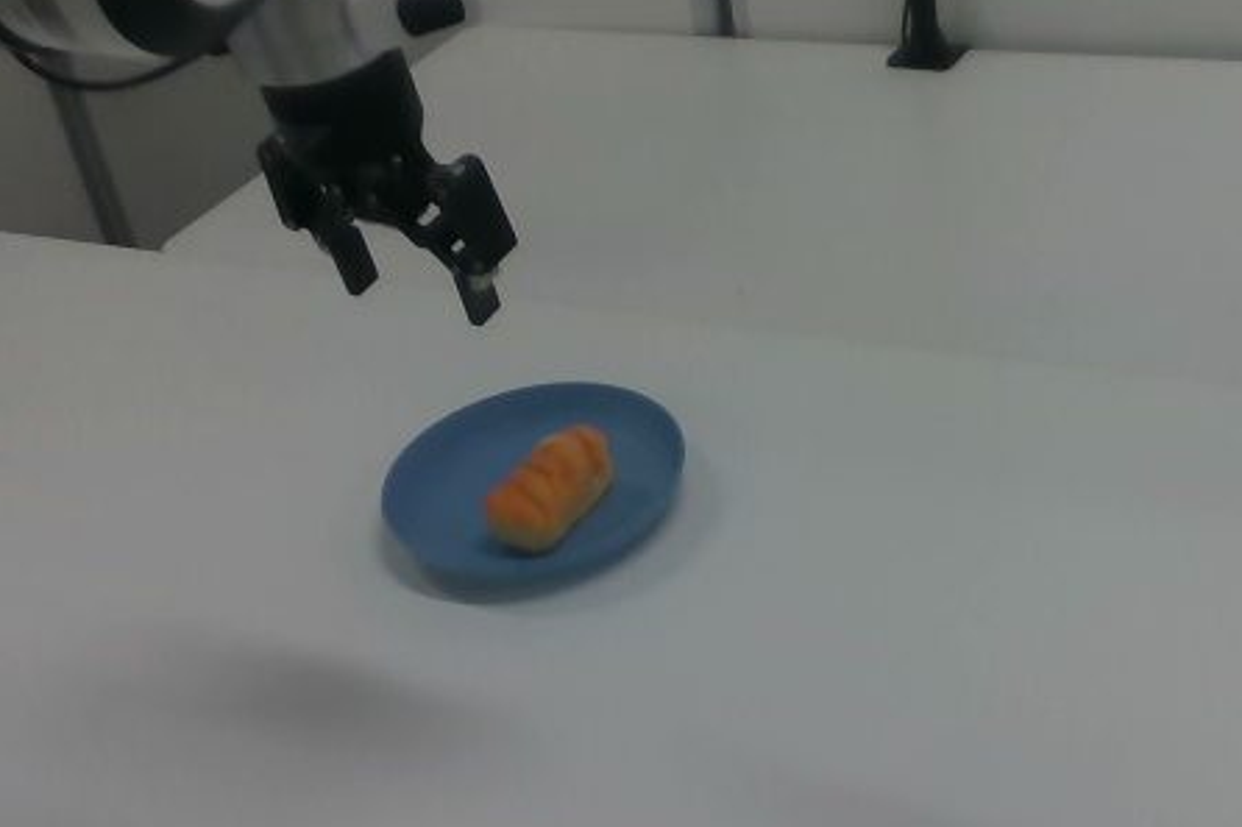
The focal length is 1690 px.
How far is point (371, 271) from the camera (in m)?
0.99
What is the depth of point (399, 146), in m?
0.88
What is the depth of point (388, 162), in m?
0.89
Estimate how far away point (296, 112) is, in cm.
85.1
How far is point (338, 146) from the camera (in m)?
0.86
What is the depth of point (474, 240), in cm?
88.9
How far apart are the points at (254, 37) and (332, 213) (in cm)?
13.5
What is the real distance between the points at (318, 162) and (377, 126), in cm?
3.7
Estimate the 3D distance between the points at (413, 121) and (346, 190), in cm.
6.1
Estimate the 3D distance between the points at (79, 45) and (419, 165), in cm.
19.6
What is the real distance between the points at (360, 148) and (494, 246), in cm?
8.7
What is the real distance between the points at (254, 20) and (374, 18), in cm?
5.6
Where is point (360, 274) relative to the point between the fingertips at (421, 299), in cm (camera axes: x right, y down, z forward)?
-3.9, -1.6, 1.4
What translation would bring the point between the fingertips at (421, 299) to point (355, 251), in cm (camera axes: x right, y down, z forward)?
-4.0, -2.8, 0.6
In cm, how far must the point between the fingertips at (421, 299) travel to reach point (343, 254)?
5.1
